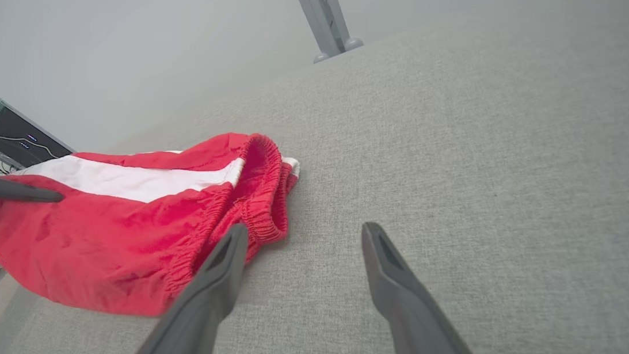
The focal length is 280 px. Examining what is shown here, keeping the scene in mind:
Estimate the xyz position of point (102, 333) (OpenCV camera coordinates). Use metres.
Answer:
(-0.173, 0.128, 0.214)

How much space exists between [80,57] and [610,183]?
97.5 cm

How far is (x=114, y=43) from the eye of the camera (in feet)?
2.137

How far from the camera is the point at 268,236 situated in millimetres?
181

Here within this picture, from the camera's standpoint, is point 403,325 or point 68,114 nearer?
point 403,325

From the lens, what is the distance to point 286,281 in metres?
0.176

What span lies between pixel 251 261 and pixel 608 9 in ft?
1.174

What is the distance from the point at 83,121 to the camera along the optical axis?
0.865m

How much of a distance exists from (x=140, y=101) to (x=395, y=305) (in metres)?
0.920

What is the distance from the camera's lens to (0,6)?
587 millimetres

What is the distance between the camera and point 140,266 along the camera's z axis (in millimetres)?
190

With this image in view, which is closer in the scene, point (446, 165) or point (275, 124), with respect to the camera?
point (446, 165)

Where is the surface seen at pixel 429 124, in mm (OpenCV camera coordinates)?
(86, -39, 218)

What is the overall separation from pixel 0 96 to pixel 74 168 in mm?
914

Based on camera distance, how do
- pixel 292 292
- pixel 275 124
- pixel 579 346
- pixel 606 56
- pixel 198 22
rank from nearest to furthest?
pixel 579 346 → pixel 292 292 → pixel 606 56 → pixel 275 124 → pixel 198 22

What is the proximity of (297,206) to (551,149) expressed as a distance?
0.530 ft

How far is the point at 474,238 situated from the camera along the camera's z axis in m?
0.153

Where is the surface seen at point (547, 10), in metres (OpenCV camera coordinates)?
(0.214, -0.154, 0.264)

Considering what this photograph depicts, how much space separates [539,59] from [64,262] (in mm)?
408

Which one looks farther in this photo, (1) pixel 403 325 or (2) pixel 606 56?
(2) pixel 606 56

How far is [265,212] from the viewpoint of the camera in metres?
0.176

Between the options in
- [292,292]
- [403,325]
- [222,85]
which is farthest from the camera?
[222,85]

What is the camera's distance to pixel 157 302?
183 millimetres
